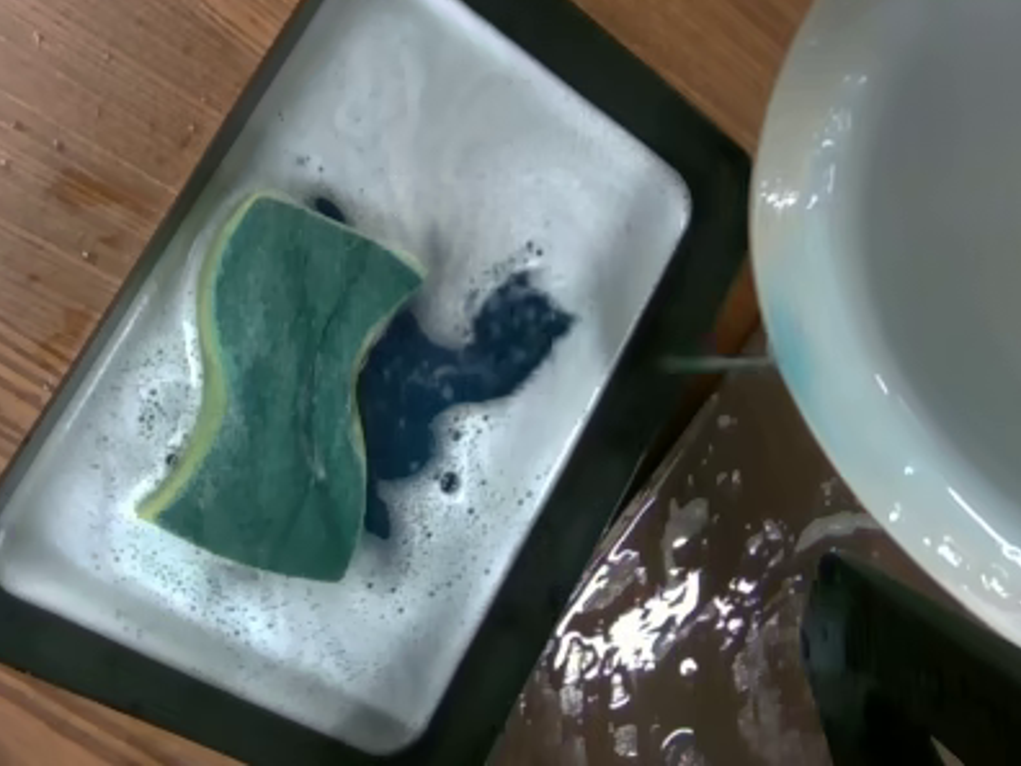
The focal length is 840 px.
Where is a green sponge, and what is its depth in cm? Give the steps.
Position in the image: (302, 287)
Opposite edges: (239, 560), (327, 220)
Size in the image = √((327 − 239)² + (560 − 220)²) = 351 px
Actual size ≈ 11.1 cm
Distance from the camera = focal length × actual size ÷ size in the image = 840 × 11.1 ÷ 351 = 26.6 cm
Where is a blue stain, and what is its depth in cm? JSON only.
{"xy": [424, 377], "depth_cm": 31.4}
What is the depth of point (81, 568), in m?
0.275
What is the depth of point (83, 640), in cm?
27.6
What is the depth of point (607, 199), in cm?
33.8
